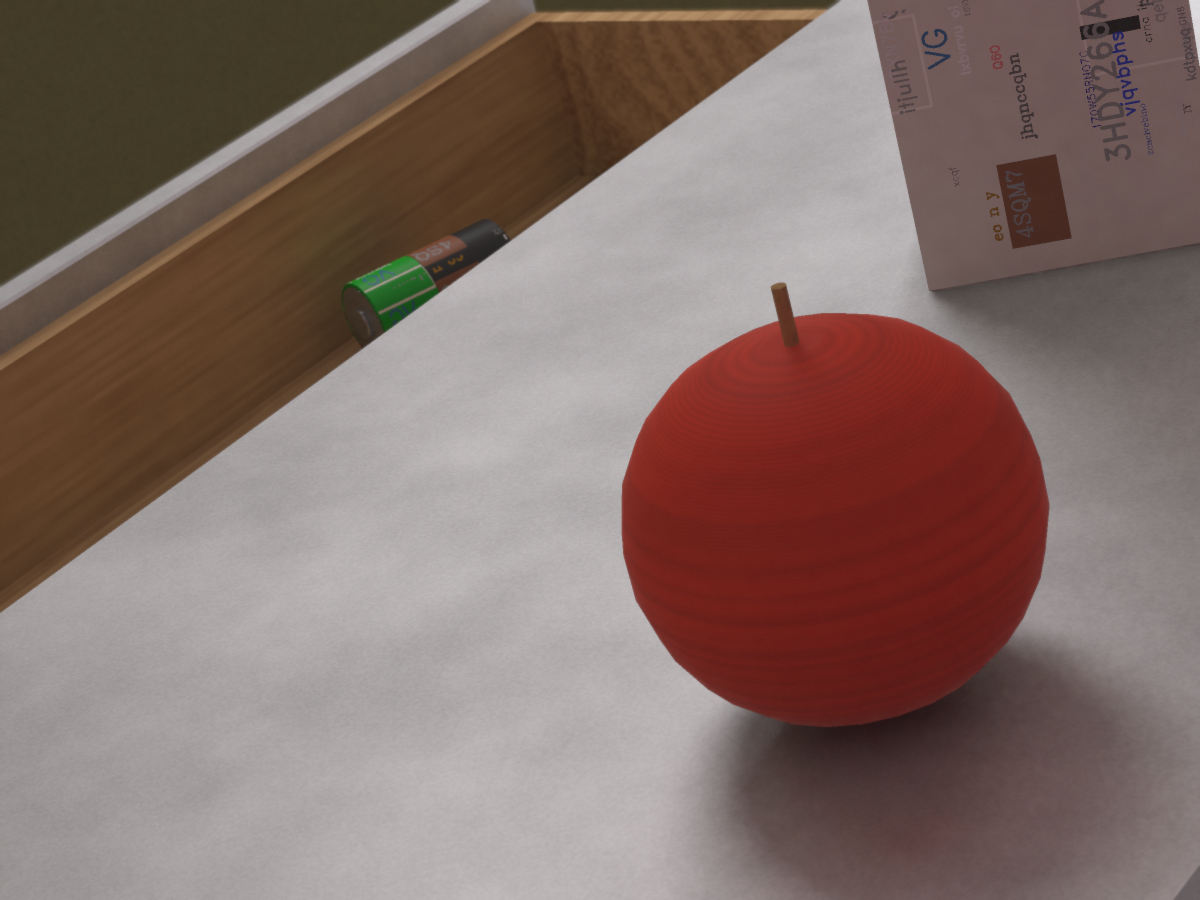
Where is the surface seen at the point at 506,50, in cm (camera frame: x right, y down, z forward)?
(-3.0, -13.0, 94.6)

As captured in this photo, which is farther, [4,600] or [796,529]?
[4,600]

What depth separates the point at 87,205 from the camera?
3704 mm

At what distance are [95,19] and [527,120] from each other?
2758mm

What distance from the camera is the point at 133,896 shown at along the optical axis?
1.595 ft

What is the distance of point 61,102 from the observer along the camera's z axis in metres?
3.646

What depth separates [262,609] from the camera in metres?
0.569

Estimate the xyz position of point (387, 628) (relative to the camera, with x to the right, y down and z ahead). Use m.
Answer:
(-0.040, 0.034, 0.549)

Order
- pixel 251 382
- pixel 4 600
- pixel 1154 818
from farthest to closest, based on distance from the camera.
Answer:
pixel 251 382 > pixel 4 600 > pixel 1154 818

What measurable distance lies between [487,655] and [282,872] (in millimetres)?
67

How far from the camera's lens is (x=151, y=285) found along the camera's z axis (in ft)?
2.730

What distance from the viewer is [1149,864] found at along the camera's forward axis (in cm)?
42.6

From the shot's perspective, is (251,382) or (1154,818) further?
(251,382)

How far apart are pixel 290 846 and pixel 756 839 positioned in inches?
3.26

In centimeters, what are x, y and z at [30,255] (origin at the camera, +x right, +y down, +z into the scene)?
(-72.6, -24.8, 371.4)

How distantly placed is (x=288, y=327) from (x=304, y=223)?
32 millimetres

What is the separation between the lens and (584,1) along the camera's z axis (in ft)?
12.247

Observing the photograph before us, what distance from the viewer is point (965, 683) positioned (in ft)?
1.582

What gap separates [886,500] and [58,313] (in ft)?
1.392

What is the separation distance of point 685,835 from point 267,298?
0.435 m

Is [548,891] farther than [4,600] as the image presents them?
No

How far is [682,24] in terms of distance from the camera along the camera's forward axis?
0.920 meters

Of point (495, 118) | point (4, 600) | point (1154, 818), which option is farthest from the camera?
point (495, 118)
